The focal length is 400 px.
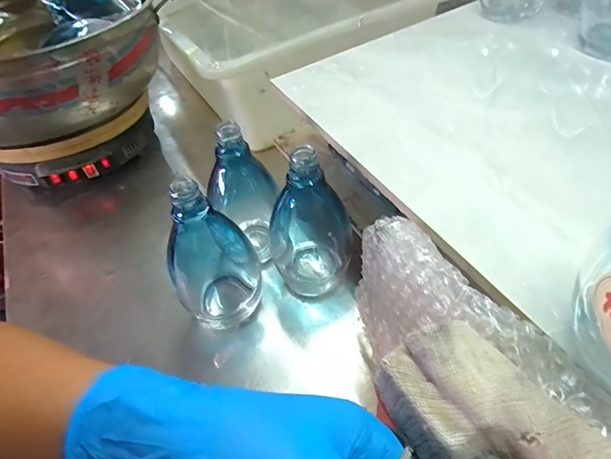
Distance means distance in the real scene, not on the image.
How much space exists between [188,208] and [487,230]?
0.203 meters

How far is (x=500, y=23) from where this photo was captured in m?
0.464

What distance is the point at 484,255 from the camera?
0.788 feet

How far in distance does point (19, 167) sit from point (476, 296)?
20.99 inches

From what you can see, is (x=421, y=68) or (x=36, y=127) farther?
(x=36, y=127)

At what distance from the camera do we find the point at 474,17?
0.467 meters

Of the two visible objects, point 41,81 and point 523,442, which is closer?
point 523,442

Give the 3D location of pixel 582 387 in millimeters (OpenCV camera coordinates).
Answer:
(124, 71, 177)

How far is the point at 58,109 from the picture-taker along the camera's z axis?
0.415 m

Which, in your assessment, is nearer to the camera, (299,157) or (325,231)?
(299,157)

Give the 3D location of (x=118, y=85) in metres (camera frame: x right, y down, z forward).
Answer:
(-0.212, -0.163, 0.452)

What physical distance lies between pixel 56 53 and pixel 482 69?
1.349ft

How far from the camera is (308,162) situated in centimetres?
29.6

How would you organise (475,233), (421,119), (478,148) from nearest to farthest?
(475,233), (478,148), (421,119)

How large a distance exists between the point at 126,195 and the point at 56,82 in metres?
0.170

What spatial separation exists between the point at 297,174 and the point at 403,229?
0.097m

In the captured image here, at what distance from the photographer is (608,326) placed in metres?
0.158

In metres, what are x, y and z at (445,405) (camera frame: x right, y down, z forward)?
(0.060, 0.075, 0.169)

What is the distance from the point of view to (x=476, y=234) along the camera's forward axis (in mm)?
249

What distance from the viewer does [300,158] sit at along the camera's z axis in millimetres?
298

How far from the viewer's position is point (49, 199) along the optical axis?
0.529 meters

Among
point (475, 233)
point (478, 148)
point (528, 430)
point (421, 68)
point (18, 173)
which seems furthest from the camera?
point (18, 173)

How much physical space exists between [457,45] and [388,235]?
0.941 ft
